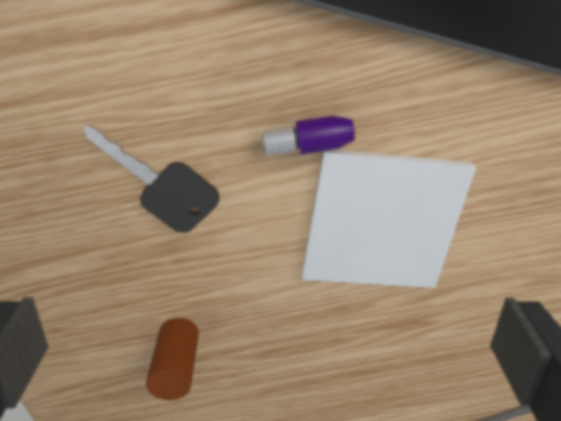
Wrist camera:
Distance of the tile at pixel [383, 218] from the lens? Report lengths in centimetres. Format: JSON
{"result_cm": 19.5}
Let me know the depth of the surface at [457, 404]. Report lengths in centimetres. Format: JSON
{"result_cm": 26.7}
Distance, the plug at pixel [310, 136] to the cap at pixel [173, 359]? Report lengths in centimetres. Format: JSON
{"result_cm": 11.3}
Determine whether the cap at pixel [173, 359] is located at a distance greater than 30 centimetres from the camera. Format: JSON
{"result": false}
Can you tell if the key at pixel [165, 186] is more than 8 centimetres away from the camera? Format: JSON
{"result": true}
The surface at [499, 392] is how far from the camera? Report lengths in centimetres. Format: JSON
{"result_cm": 26.3}
Depth estimate for the plug at pixel [310, 136], please. Report lengths in centimetres. Format: JSON
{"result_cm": 16.5}
